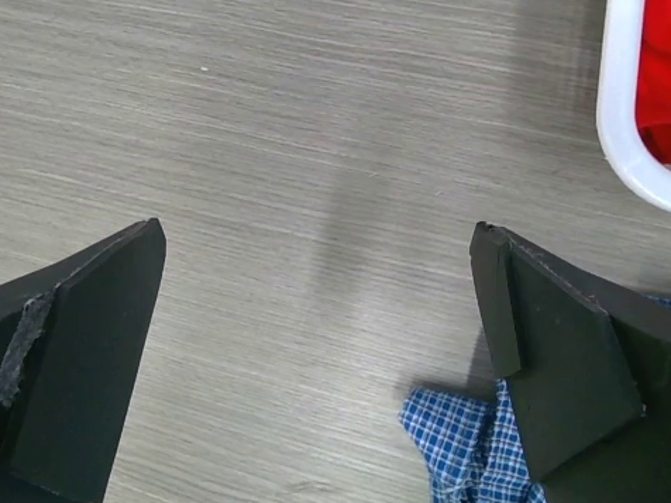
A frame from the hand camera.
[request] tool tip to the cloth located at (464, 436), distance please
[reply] 18 cm
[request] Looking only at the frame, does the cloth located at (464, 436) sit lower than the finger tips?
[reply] yes
